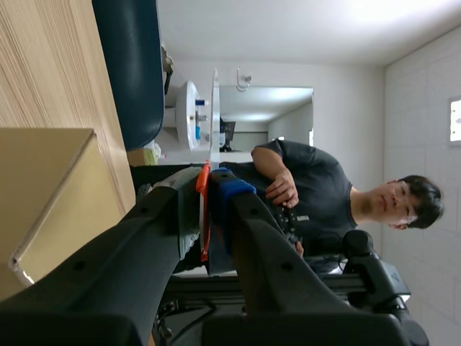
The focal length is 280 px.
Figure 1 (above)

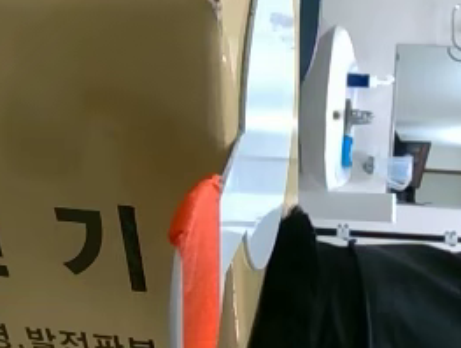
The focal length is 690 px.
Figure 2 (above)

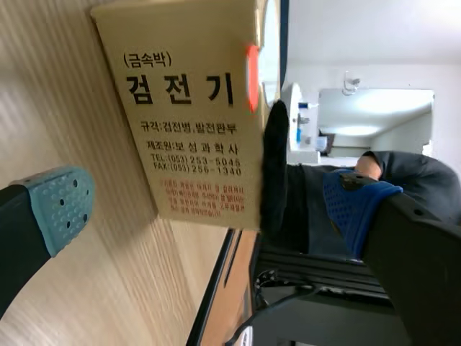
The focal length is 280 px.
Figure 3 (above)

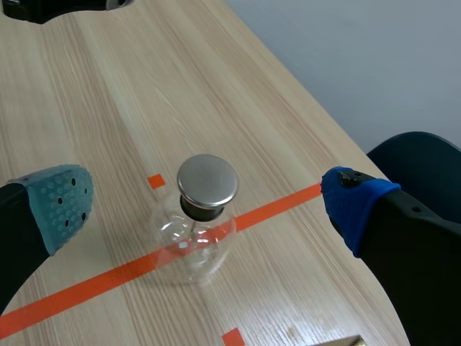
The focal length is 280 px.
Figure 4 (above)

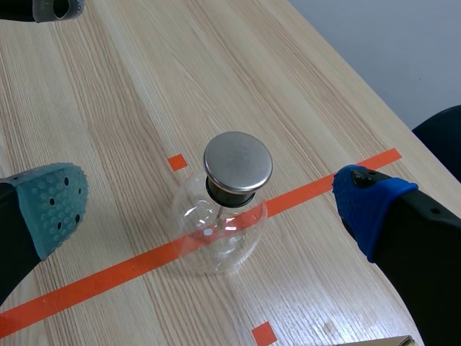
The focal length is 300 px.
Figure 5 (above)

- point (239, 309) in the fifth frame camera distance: 0.30m
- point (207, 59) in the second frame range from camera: 0.11m
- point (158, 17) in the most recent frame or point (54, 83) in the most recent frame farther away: point (158, 17) in the most recent frame
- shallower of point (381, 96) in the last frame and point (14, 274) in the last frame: point (14, 274) in the last frame
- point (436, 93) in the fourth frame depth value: 0.92m
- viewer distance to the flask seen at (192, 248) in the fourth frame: 0.34m
